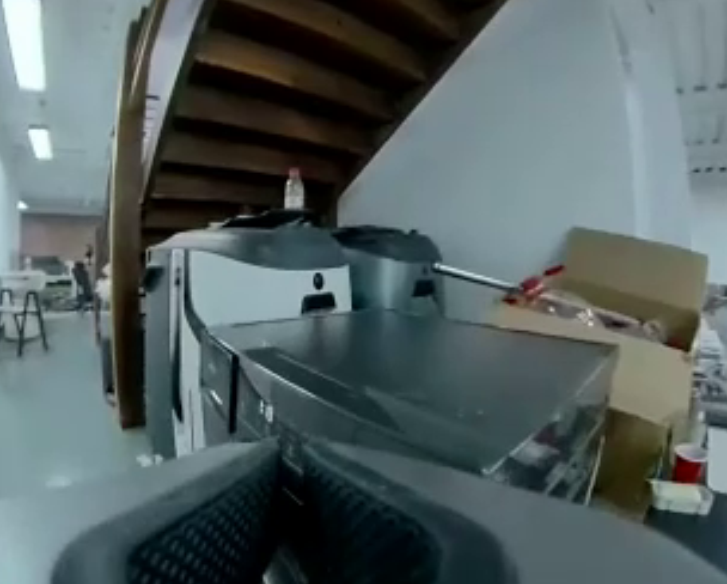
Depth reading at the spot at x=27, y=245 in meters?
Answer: 3.18
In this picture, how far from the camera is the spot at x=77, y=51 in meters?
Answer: 1.69
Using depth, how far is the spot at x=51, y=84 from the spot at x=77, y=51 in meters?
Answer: 0.61
